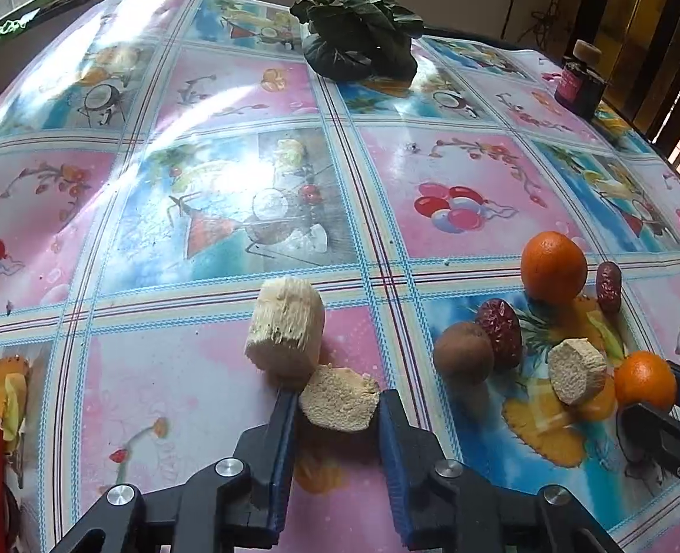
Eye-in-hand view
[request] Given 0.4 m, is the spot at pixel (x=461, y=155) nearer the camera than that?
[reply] Yes.
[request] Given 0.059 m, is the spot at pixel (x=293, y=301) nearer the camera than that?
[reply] No.
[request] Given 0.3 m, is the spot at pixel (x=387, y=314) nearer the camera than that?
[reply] Yes.
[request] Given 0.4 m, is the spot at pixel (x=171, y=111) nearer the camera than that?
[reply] Yes.
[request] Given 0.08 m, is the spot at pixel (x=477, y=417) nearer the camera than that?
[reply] No.
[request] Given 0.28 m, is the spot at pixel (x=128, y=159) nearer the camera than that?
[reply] Yes.
